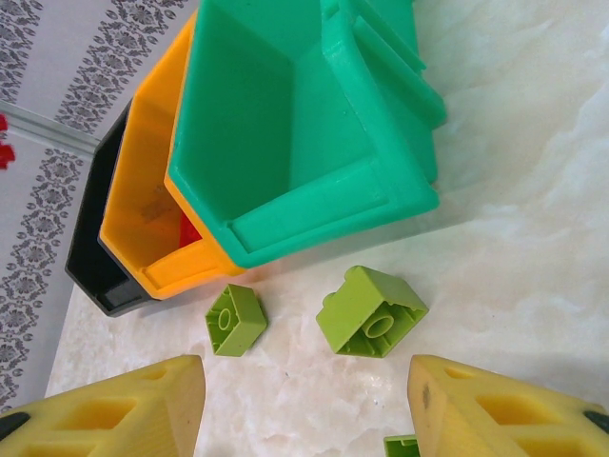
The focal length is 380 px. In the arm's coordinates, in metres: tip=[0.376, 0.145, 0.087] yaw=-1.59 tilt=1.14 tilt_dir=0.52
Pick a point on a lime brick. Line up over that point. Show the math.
Lime brick: at (371, 311)
Going straight down, the gripper lands at: (458, 384)
Error right in the picture ≈ -0.013 m
Error up in the picture ≈ 0.025 m
Picture right, in the arm's axes = (cos(yaw), sin(yaw)) = (cos(-1.59), sin(-1.59)) = (-0.019, -1.000)
Picture up, in the arm's axes = (-sin(yaw), cos(yaw)) = (1.000, -0.019)
Move = error right × picture right + error up × picture up = -0.013 × (-0.019, -1.000) + 0.025 × (1.000, -0.019) = (0.025, 0.013) m
Target = tip + move = (0.376, 0.145) + (0.025, 0.013) = (0.401, 0.158) m
Distance to move = √(0.025² + 0.013²) = 0.028 m
Lined up before the move (within 0.02 m)? 0.028 ≥ 0.02, so no
